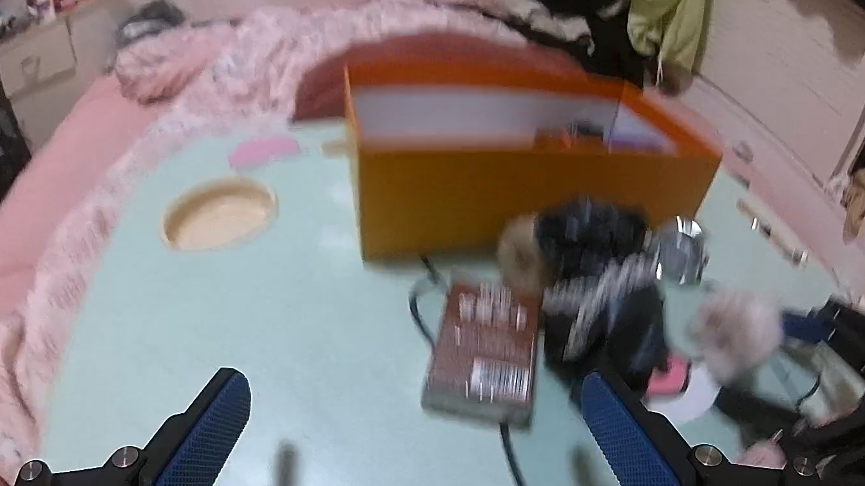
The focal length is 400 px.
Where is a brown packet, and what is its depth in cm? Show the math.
Location: (484, 354)
Edges: (434, 343), (536, 360)
Apparent size = sqrt((536 - 434)**2 + (360 - 343)**2) = 103 px
Actual size ~ 4.0 cm
Distance = focal length * actual size / apparent size = 400 * 4.0 / 103 = 15.5 cm
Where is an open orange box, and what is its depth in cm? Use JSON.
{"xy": [519, 199], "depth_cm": 19.3}
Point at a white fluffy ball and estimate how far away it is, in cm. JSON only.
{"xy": [738, 328], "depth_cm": 13.9}
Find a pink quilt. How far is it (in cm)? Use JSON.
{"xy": [178, 71], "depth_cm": 73.8}
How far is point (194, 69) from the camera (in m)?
0.737
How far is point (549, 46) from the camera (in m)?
1.035
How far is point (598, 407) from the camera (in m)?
0.096
